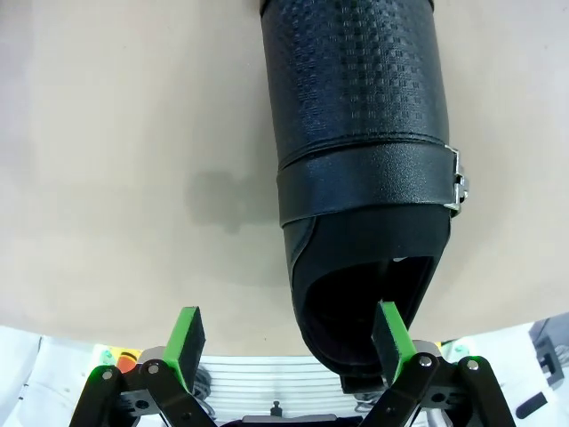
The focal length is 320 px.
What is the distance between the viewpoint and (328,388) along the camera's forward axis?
0.624 meters

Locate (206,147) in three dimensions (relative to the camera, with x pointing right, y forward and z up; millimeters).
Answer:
(-46, 188, 43)

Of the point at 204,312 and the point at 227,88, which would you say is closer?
the point at 227,88

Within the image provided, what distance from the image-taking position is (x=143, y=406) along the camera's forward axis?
0.286 ft

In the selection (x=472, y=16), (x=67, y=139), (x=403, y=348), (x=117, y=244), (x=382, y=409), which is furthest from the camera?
(x=117, y=244)

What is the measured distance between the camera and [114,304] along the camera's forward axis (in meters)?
0.270

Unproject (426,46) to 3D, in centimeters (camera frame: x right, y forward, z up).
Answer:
(5.7, 10.7, 6.9)

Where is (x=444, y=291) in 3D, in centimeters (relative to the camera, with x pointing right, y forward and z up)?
(14.4, 26.2, -6.4)

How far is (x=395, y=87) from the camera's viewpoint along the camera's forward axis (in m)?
0.105

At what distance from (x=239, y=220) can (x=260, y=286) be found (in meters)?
0.065

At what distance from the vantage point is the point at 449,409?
0.279ft

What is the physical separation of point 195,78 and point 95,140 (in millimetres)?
80

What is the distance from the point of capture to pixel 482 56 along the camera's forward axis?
0.496 feet

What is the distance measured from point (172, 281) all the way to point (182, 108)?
14.2 centimetres

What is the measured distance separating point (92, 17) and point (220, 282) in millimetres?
210

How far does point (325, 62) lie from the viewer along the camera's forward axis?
0.359 ft

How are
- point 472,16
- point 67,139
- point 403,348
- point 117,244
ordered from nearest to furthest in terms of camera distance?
point 403,348
point 472,16
point 67,139
point 117,244

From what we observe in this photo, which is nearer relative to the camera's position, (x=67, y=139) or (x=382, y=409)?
(x=382, y=409)

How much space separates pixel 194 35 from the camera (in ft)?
0.491

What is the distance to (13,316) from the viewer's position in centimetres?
30.0

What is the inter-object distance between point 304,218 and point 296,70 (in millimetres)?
58

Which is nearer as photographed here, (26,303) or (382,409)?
(382,409)

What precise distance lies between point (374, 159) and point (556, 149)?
198mm
